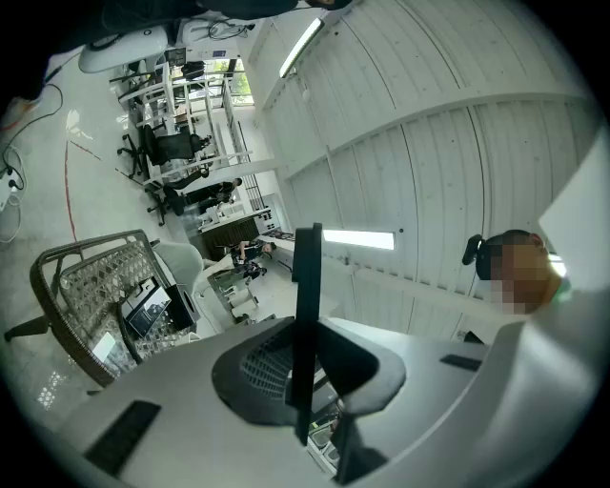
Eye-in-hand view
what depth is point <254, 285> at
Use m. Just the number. 5.372
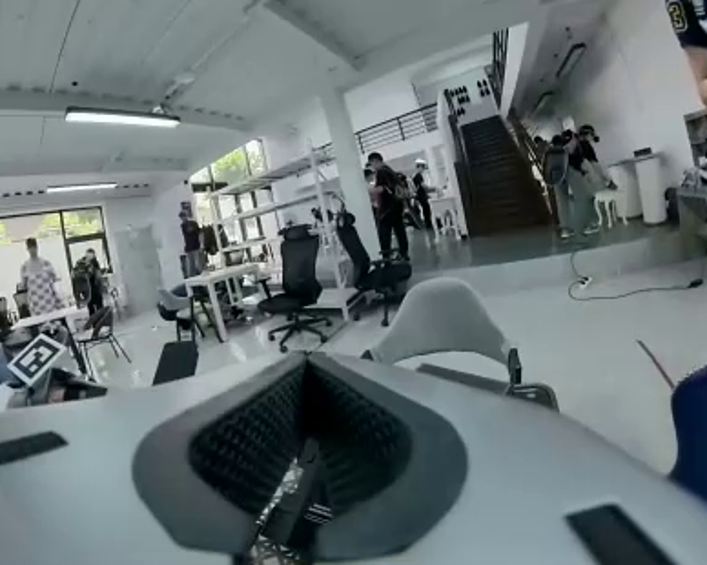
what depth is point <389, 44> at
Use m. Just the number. 2.369
